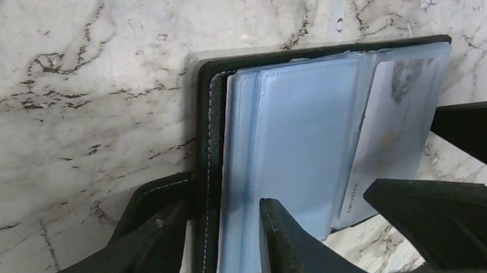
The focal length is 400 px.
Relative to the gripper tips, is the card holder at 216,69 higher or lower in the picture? higher
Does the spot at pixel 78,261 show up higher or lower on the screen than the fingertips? lower
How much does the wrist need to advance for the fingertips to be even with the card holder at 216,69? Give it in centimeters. 2.3
